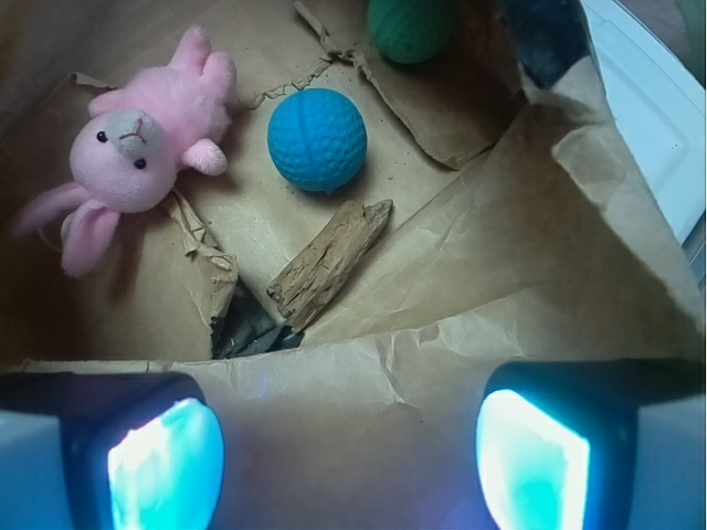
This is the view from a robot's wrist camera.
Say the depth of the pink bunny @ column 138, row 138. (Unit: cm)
Around 12.3 centimeters

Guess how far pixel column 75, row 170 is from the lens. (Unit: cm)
Around 12.8 centimeters

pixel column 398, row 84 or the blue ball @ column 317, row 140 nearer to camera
The blue ball @ column 317, row 140

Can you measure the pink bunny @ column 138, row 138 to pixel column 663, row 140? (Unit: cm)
Around 24.0 centimeters

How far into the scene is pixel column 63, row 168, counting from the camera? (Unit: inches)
Around 6.2 inches

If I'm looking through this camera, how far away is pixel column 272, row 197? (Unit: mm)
Around 162 millimeters

